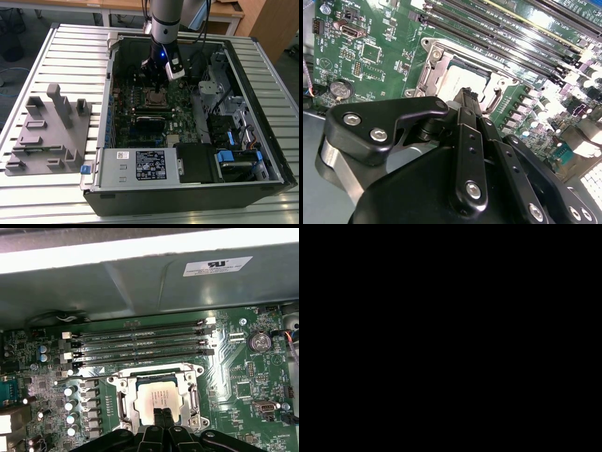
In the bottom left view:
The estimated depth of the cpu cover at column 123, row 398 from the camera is 7.5 in.
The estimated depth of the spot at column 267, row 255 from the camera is 3.3 in.
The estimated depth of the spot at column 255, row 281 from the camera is 4.8 in.
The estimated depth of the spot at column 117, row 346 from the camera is 7.7 in.
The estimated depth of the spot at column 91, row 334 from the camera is 7.7 in.
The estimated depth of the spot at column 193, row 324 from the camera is 7.7 in.
